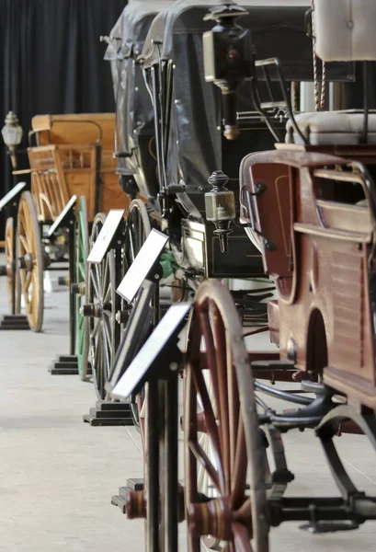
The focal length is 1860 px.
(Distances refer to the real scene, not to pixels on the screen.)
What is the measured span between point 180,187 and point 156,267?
111 inches

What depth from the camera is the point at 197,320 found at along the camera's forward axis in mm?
4215

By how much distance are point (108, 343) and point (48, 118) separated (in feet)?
22.4

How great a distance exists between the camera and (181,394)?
9.01 meters

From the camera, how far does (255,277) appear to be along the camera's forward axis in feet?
29.9

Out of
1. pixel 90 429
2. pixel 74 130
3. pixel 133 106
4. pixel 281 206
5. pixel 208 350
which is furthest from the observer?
pixel 74 130

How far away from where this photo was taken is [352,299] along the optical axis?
12.3 feet

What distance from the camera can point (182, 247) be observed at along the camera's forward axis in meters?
9.63

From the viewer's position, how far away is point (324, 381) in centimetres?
402

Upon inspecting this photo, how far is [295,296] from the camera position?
4.40m

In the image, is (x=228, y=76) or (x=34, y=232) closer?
(x=228, y=76)

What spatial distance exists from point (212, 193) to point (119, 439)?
49.4 inches

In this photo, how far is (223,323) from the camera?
393cm

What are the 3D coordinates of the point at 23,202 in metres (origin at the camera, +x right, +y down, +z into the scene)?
(-1.11, -0.49, 12.58)

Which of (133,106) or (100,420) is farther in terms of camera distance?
(133,106)

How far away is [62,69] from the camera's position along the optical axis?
24309 mm

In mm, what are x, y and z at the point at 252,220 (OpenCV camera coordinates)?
(167, -145, 4833)

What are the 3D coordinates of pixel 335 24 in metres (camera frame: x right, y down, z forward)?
(0.39, -0.66, 4.89)

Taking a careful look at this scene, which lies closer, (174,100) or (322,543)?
(322,543)

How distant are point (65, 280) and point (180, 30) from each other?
2.84 m

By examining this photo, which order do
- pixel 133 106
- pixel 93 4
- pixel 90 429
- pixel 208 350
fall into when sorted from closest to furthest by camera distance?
pixel 208 350 < pixel 90 429 < pixel 133 106 < pixel 93 4

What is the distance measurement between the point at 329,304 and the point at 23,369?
6966mm

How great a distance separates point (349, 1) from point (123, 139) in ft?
23.9
